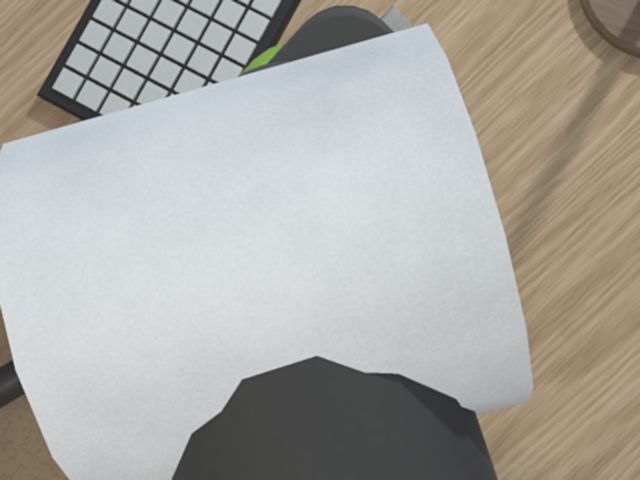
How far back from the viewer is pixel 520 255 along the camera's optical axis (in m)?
0.693

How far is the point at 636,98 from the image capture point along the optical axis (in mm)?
699

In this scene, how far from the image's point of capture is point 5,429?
70.2 centimetres

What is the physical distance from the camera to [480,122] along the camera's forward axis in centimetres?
70.4

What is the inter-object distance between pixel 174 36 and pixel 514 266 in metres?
0.280

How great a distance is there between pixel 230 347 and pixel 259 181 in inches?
1.31

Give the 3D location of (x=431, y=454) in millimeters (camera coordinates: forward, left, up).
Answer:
(205, -22, -43)

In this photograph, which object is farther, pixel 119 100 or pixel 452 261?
pixel 119 100

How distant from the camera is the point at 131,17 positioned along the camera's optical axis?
712 millimetres

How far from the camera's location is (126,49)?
0.710m

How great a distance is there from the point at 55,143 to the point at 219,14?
0.502 metres

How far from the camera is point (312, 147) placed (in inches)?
8.08

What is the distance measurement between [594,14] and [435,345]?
21.37 inches

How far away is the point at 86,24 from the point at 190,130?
0.538 metres

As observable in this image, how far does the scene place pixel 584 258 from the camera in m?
0.690

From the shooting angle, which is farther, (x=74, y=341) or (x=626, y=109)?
(x=626, y=109)

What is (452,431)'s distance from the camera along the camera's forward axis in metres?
0.212

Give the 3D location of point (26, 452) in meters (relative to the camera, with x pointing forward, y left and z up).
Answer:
(0.700, 0.200, -0.144)

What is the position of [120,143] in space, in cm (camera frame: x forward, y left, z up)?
(21.6, 4.2, 2.0)

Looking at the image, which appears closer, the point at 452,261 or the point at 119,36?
the point at 452,261

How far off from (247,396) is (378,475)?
0.030 meters
